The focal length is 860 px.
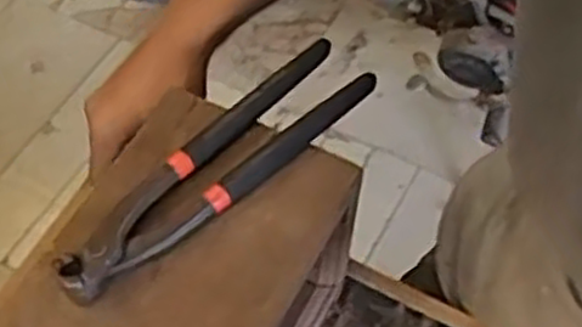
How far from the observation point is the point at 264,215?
48.8cm

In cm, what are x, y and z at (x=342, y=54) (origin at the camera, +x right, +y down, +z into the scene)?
(11.8, -25.6, 203.2)

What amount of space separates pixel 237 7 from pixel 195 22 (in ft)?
0.097

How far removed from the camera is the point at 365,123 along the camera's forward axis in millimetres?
1923

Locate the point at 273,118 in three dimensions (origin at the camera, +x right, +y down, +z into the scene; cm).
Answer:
(-3.9, -10.0, 191.1)

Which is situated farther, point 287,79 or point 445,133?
point 445,133

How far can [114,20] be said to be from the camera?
2.038m

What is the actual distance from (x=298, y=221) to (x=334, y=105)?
7.7 centimetres

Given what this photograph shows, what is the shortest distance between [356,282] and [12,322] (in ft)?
0.883

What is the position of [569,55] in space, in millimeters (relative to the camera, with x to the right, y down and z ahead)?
(116, -45, 373)

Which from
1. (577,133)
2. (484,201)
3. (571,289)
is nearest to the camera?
(577,133)

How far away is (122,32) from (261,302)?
166.3cm

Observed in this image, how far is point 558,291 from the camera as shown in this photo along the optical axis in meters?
0.500

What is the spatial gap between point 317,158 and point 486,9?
1.147 metres

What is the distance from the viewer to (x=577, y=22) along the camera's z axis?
36.6 centimetres

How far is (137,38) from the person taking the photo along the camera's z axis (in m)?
2.029

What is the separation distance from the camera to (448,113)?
187.5 centimetres

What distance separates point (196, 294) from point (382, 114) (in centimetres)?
148.9

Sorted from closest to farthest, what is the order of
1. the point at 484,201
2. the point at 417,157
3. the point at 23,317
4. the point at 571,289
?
1. the point at 23,317
2. the point at 571,289
3. the point at 484,201
4. the point at 417,157

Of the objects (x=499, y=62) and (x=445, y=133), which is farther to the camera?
(x=445, y=133)

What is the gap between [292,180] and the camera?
1.645ft

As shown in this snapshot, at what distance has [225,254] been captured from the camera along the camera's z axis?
18.56 inches
